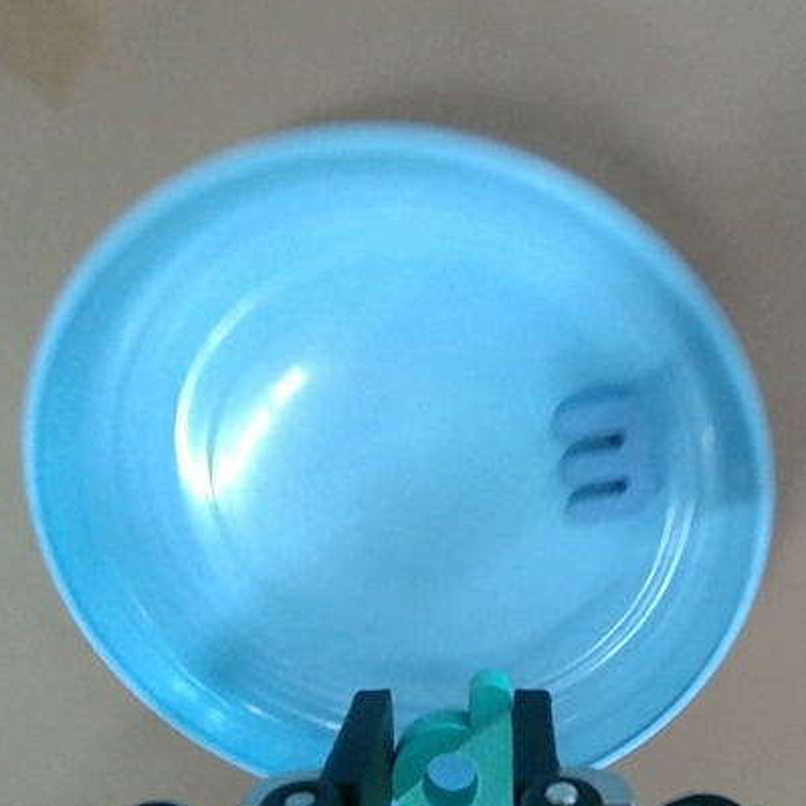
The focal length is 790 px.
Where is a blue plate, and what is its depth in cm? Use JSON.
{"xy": [394, 415], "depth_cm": 21.9}
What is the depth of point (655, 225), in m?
0.201
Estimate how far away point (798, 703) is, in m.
0.252
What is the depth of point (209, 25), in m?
0.189
